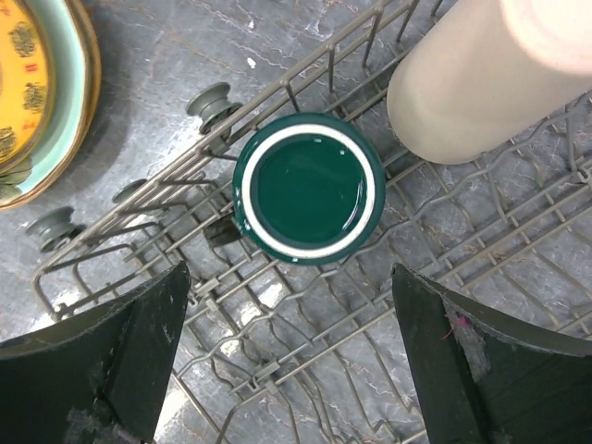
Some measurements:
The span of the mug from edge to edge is 7.9 cm.
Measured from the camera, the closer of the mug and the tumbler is the tumbler.
